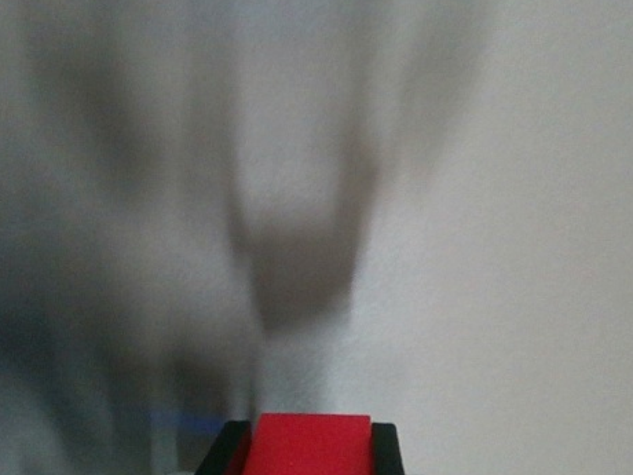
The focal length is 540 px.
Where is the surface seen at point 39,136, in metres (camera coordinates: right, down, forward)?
(-0.094, -0.034, 0.187)

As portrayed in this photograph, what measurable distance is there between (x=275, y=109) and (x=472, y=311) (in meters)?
0.111

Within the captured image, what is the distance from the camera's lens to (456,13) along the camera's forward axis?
16.9 centimetres

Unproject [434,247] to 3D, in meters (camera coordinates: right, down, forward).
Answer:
(0.045, 0.004, 0.203)

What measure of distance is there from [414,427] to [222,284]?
11.2 cm

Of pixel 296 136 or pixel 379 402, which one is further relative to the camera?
pixel 379 402

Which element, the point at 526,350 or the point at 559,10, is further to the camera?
the point at 526,350

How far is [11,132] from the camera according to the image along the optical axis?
18.6cm

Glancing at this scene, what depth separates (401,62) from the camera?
0.173m

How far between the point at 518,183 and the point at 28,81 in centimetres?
16.9

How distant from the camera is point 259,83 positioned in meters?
0.176

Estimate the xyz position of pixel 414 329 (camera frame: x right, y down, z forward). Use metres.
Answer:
(0.041, 0.039, 0.218)

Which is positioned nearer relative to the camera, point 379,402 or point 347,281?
point 347,281

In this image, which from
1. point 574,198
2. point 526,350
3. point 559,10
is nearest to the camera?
point 559,10

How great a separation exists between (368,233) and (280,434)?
0.085m

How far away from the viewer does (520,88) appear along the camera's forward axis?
0.176 m

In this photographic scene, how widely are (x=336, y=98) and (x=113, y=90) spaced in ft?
0.238

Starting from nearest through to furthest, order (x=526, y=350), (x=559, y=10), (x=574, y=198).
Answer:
(x=559, y=10), (x=574, y=198), (x=526, y=350)

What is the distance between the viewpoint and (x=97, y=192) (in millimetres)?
195

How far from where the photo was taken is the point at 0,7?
6.72 inches

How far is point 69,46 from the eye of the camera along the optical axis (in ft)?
0.572

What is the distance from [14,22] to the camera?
172 mm

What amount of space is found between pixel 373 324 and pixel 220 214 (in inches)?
2.98
